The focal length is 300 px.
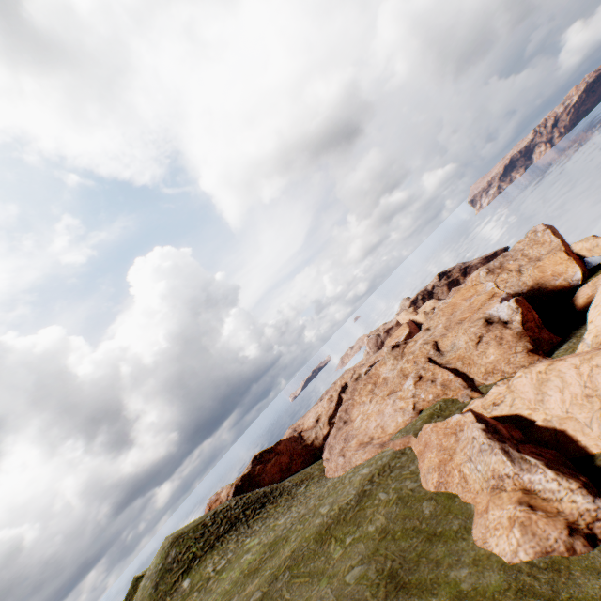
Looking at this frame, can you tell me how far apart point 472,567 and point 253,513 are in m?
33.2

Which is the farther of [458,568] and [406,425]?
[406,425]

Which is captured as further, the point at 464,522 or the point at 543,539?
the point at 464,522

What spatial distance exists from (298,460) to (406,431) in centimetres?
3357

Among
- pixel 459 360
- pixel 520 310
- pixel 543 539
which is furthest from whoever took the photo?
pixel 459 360

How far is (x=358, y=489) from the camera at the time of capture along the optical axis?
1009 inches

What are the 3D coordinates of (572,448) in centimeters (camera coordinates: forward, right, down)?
(1548, 1401, 762)

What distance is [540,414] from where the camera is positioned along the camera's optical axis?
62.7 feet

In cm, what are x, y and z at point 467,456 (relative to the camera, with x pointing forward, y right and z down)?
(1798, 998, 936)

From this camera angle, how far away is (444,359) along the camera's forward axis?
40688 mm

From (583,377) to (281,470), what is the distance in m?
51.2

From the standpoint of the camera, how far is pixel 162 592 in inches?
1277

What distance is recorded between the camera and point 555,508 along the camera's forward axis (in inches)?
467

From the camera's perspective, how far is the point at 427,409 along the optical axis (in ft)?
111

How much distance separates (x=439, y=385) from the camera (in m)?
35.3

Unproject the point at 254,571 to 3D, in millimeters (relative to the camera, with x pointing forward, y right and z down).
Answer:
(23719, -3595, 21384)

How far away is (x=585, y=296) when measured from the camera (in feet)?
113

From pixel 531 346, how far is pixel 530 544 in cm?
2388

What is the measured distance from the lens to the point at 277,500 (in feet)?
130

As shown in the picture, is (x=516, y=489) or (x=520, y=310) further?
(x=520, y=310)

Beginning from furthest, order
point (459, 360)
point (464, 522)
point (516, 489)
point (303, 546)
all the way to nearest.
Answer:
point (459, 360) → point (303, 546) → point (464, 522) → point (516, 489)

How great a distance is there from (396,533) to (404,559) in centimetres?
231

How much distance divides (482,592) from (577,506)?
15.7 feet
